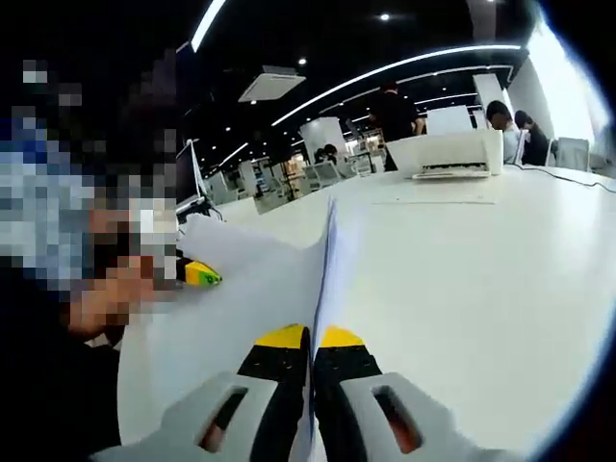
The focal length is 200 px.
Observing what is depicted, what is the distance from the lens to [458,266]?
160mm

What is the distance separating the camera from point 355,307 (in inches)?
6.40

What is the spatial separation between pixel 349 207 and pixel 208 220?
351 mm

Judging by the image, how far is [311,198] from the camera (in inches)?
30.98

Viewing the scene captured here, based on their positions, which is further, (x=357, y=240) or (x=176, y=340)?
(x=357, y=240)

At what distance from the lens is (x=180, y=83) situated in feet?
1.735

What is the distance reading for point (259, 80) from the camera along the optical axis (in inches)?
93.66

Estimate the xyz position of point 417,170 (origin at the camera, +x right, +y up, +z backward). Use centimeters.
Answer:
(39.2, 22.9, -63.4)

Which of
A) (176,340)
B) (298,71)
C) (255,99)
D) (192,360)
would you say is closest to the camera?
(192,360)

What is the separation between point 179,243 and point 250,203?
6.400 ft

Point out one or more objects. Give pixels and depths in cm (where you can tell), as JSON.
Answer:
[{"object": "sheets", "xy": [242, 298]}, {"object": "printer", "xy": [448, 154], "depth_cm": 51.9}, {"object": "cable", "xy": [566, 178]}]

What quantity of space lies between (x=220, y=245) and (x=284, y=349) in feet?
0.600

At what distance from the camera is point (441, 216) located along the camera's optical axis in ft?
0.923

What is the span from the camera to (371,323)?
5.46 inches

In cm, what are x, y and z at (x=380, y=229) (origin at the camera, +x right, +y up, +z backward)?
(11.4, 0.7, -30.8)

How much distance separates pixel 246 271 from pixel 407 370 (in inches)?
7.63

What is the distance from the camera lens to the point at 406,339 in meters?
0.112

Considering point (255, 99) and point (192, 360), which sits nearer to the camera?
point (192, 360)
